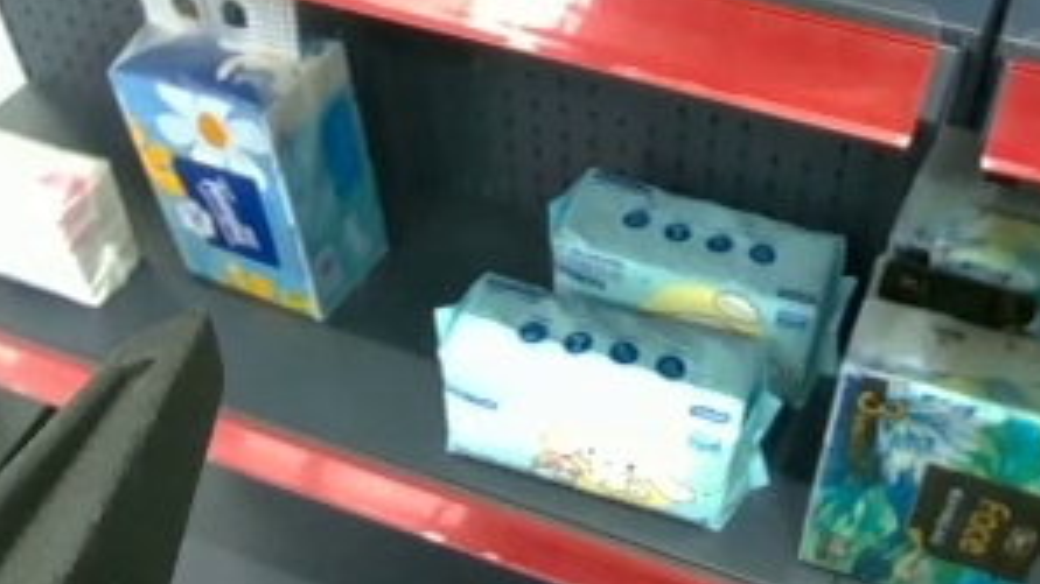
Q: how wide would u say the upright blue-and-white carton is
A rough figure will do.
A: 156 mm
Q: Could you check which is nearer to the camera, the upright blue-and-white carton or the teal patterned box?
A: The teal patterned box
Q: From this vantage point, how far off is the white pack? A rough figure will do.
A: 826 mm
